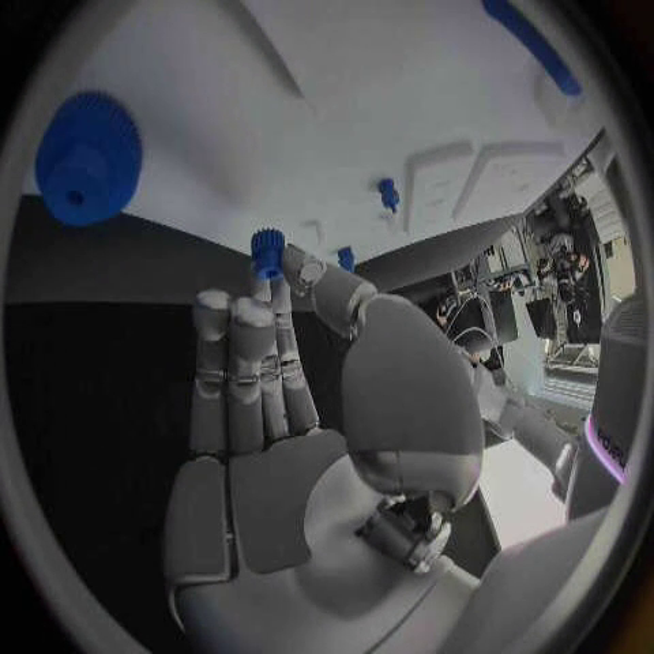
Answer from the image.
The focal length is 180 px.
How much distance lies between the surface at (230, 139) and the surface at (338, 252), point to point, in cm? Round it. 17 centimetres.
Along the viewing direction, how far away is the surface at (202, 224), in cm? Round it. 11 centimetres.
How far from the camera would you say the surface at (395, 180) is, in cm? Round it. 12 centimetres.
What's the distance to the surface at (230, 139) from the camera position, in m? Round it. 0.07 metres.
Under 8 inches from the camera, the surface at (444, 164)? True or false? True.
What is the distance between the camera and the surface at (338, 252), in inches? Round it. 9 inches.
